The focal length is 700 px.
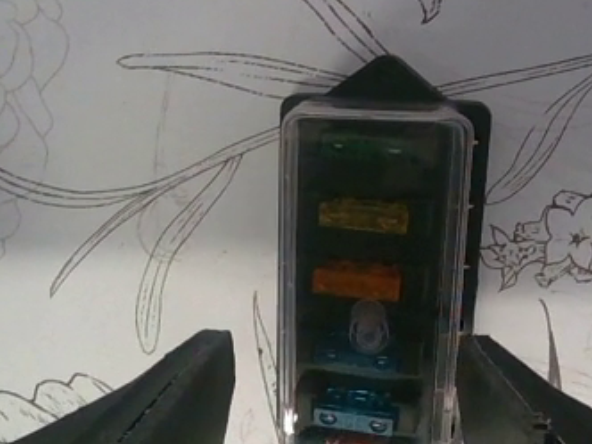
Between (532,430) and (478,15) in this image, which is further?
(478,15)

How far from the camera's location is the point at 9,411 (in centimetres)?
22.8

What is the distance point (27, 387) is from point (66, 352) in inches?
0.78

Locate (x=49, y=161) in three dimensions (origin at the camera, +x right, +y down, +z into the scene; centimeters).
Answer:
(-7.0, -1.7, 20.7)

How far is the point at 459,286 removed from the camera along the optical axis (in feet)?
0.519

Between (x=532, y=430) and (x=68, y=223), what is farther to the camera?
(x=68, y=223)

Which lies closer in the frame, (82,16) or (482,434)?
(482,434)

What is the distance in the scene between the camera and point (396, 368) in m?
0.160

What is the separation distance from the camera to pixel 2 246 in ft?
0.709

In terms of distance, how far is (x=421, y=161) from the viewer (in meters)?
0.150

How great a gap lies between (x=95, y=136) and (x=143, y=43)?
29 mm

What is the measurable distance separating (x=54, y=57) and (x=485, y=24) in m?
0.116

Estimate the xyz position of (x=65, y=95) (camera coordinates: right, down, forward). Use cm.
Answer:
(-6.3, -3.5, 20.1)

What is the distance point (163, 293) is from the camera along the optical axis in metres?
0.206

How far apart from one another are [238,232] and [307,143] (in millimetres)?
50

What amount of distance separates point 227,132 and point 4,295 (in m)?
0.088

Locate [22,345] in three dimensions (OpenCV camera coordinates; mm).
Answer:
(-84, 38, 222)

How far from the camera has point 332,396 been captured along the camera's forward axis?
0.540 ft

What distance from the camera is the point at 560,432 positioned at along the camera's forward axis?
0.286ft

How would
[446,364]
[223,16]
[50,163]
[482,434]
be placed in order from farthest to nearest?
[50,163]
[223,16]
[446,364]
[482,434]

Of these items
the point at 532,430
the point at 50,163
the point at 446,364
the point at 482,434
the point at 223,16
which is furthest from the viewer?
the point at 50,163

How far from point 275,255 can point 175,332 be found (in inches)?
1.55

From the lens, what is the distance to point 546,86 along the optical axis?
0.558ft
